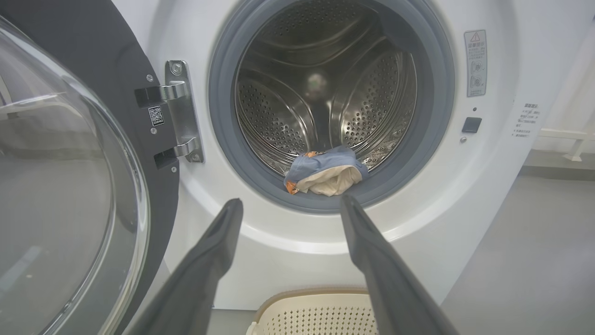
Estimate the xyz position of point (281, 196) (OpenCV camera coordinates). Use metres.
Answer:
(-0.026, 0.028, 0.390)

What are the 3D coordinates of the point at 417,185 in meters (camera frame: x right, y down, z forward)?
(0.197, 0.010, 0.373)

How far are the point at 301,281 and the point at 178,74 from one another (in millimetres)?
416

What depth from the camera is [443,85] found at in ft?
0.961

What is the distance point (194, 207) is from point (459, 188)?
429 millimetres

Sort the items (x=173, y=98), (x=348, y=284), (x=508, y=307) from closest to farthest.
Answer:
(x=173, y=98) → (x=348, y=284) → (x=508, y=307)

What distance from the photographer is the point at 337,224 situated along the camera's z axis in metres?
0.414

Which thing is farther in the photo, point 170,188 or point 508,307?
point 508,307

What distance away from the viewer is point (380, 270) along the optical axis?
6.8 cm

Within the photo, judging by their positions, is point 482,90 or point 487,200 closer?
point 482,90

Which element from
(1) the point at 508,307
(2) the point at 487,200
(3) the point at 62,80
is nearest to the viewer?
(3) the point at 62,80

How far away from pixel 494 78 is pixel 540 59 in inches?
1.95

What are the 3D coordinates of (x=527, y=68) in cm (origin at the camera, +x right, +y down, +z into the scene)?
(28.4, -13.8, 26.5)

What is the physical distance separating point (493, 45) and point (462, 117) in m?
0.093

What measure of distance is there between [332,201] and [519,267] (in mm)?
735

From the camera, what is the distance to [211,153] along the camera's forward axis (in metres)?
0.350

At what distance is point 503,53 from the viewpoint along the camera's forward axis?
0.270 m

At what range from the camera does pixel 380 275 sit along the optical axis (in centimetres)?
6.7

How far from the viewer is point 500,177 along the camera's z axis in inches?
13.36

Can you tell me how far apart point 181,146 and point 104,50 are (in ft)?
0.447

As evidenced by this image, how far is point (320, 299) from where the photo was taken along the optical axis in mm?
454

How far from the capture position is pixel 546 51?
255 mm

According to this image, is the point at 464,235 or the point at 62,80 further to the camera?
the point at 464,235
